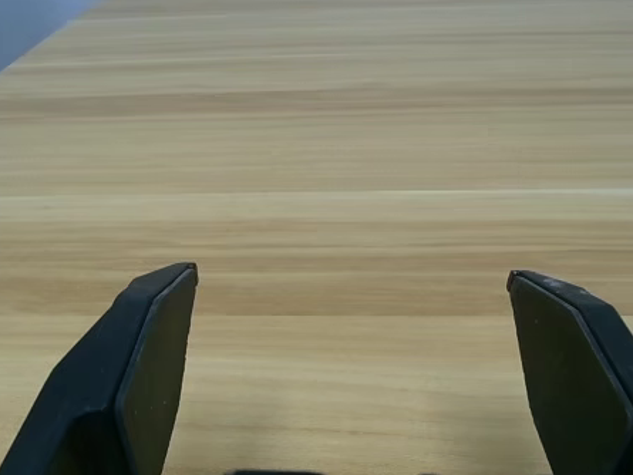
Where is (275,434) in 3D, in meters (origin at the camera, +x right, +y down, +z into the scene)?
(-0.012, 0.058, 0.163)

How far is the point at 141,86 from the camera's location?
41.6 cm

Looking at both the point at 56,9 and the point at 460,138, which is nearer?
the point at 460,138

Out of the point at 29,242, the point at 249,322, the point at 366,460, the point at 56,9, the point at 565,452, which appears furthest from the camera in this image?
the point at 56,9

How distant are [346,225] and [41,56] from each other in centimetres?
37.8

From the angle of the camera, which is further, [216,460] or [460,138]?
[460,138]

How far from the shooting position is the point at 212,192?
28.2 cm

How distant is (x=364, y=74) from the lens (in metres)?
0.41

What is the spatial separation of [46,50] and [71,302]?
0.37m

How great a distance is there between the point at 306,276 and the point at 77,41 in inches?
16.34

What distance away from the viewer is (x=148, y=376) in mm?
88

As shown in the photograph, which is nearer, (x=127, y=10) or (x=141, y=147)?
(x=141, y=147)

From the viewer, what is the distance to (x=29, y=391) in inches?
7.09

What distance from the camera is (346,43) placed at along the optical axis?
0.47 meters

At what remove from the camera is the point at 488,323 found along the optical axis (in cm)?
19.8

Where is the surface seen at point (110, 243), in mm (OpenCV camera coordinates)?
(-91, 3, 248)

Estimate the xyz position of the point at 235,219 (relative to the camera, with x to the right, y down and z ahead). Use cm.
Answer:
(-3.7, -0.8, 26.0)

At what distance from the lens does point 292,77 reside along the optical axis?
412 mm

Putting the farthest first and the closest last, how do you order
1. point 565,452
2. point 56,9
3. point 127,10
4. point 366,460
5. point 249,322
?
point 56,9 → point 127,10 → point 249,322 → point 366,460 → point 565,452

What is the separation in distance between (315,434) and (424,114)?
237mm

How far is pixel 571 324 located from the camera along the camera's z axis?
3.70 inches

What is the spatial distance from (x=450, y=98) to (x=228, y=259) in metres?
0.20

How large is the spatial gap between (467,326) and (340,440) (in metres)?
0.07
